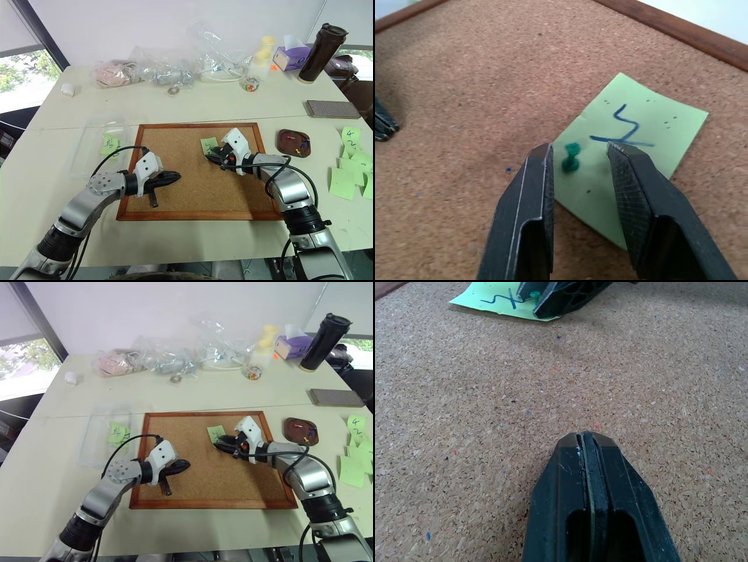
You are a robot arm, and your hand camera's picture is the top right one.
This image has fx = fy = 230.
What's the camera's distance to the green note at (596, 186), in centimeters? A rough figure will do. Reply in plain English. The range from the camera to the green note at (596, 186) is 10 centimeters.
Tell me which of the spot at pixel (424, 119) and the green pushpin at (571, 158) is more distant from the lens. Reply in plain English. In terms of distance to the camera, between the spot at pixel (424, 119) and the green pushpin at (571, 158) the larger belongs to the spot at pixel (424, 119).
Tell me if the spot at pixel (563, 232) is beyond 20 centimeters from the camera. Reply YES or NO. NO
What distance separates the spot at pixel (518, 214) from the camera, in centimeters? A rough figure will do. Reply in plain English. The spot at pixel (518, 214) has a depth from the camera of 6 centimeters.
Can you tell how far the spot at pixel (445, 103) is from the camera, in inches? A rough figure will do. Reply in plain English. The spot at pixel (445, 103) is at a depth of 5 inches.
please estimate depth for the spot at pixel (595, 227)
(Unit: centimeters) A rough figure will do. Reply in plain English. Looking through the camera, the spot at pixel (595, 227) is about 9 centimeters away.
